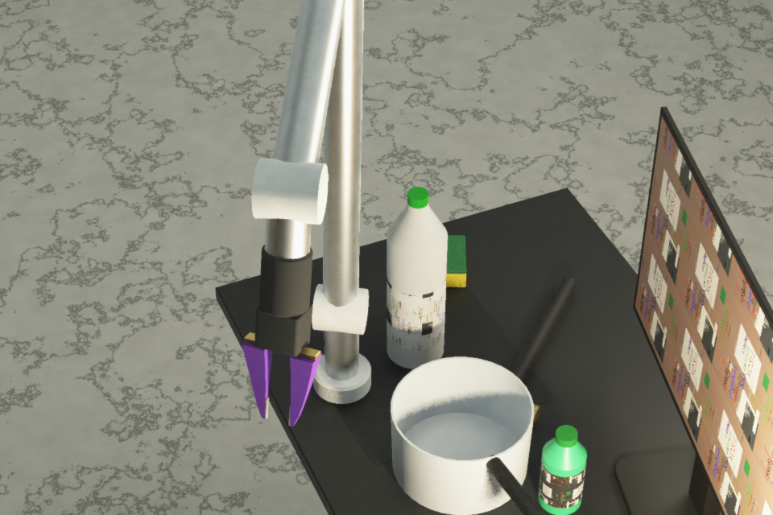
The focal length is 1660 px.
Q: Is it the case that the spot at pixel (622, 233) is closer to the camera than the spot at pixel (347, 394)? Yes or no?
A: No
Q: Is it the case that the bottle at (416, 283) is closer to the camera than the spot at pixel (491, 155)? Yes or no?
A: Yes
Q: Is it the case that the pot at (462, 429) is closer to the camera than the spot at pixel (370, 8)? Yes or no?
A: Yes
